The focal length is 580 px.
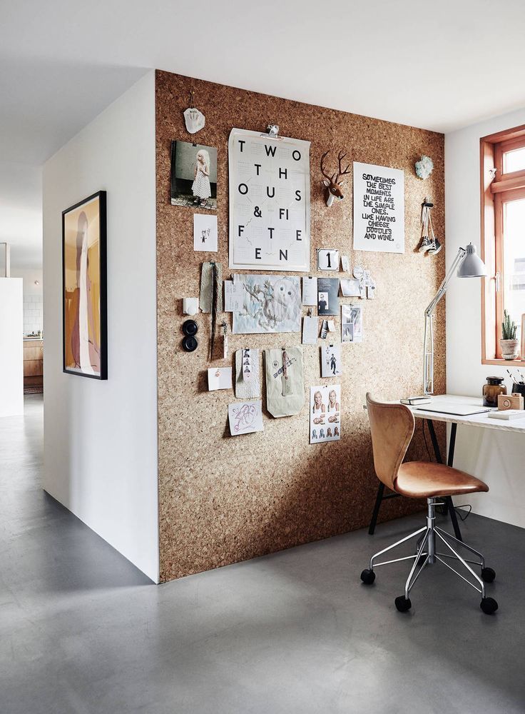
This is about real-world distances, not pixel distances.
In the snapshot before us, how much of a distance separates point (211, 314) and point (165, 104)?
106 centimetres

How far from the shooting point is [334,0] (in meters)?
2.24

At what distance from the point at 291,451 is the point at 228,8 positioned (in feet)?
7.27

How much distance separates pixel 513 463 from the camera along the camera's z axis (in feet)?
12.1

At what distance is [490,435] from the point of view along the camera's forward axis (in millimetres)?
3814

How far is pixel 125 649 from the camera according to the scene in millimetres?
2348

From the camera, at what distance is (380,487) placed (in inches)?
140

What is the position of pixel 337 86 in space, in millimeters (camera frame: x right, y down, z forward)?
(401, -1443, 3115)

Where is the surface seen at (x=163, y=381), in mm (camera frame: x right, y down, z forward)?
(-495, 123, 2926)

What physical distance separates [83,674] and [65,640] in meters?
0.28

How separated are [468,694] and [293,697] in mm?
613

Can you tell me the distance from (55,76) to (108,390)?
169 centimetres

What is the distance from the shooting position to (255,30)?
2.47m

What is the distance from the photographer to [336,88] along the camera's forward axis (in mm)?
3145

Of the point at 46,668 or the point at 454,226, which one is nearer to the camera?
the point at 46,668

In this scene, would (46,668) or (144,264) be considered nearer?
(46,668)

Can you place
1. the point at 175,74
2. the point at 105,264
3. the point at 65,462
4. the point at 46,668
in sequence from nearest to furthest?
1. the point at 46,668
2. the point at 175,74
3. the point at 105,264
4. the point at 65,462

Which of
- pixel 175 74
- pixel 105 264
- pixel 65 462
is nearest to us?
pixel 175 74

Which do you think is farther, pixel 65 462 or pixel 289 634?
pixel 65 462

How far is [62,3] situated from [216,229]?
119 centimetres

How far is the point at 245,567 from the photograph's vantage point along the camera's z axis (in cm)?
312

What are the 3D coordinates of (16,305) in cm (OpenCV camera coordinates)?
(-359, -75, 852)

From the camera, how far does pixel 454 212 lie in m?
4.03
